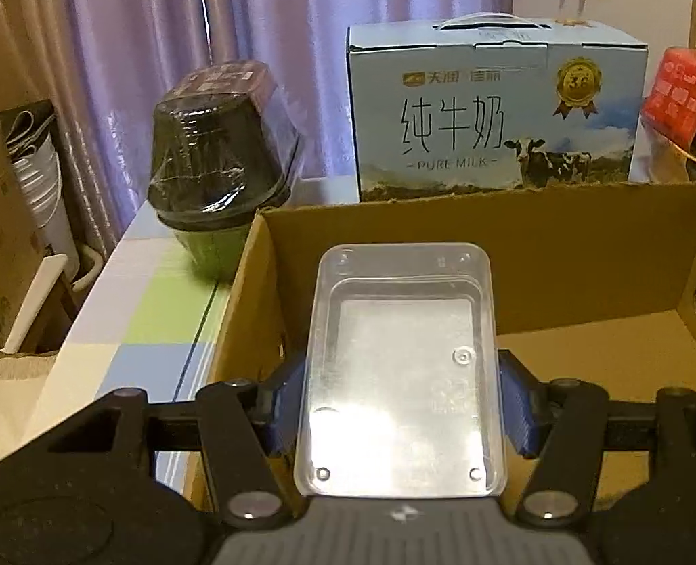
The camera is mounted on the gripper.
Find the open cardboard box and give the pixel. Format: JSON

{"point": [590, 241]}

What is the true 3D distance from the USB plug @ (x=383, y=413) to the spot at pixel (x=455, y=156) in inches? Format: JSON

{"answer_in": null}

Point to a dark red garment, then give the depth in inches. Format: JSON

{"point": null, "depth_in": null}

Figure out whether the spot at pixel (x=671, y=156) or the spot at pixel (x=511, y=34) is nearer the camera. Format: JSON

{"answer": "spot at pixel (x=511, y=34)"}

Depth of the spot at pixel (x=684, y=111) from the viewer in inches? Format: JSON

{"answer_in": 16.5}

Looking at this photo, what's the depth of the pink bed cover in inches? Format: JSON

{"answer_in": null}

